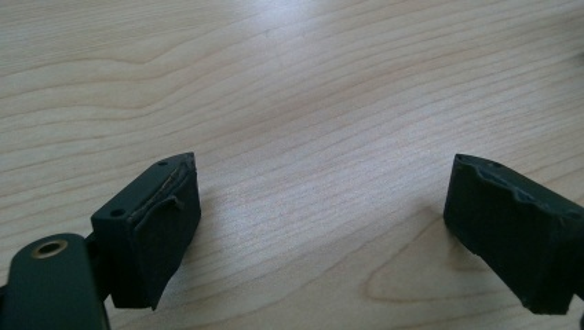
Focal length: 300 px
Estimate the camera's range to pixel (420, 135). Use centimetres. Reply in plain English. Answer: Pixel (420, 135) appears at a camera distance of 11.4 cm.
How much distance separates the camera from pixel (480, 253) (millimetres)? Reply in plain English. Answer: The camera sees pixel (480, 253) at a depth of 73 mm.
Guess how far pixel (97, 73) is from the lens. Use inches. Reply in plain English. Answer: Relative to the camera, pixel (97, 73) sits at a depth of 5.0 in.
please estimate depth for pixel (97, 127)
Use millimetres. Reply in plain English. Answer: From the lens, pixel (97, 127) is about 116 mm away.
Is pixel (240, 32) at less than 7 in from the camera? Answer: yes
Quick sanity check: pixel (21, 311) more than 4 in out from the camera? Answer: no
